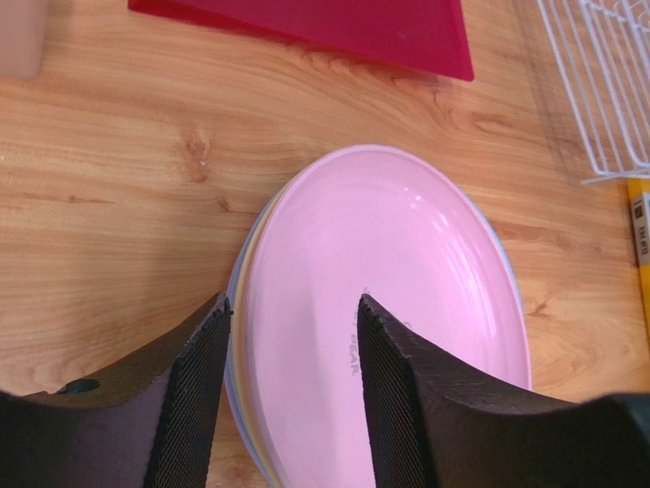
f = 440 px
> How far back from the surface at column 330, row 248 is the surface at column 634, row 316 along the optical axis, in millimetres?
199 millimeters.
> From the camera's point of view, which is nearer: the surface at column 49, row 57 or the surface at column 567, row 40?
The surface at column 49, row 57.
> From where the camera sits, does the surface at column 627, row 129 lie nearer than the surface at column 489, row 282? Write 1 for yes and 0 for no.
0
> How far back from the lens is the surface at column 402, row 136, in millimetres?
327 millimeters.
